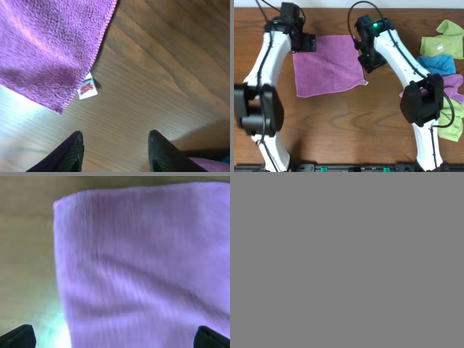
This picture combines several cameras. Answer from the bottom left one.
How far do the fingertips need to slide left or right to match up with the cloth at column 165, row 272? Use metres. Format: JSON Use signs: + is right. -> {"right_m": 0.067}
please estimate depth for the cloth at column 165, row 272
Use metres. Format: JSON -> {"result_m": 0.221}
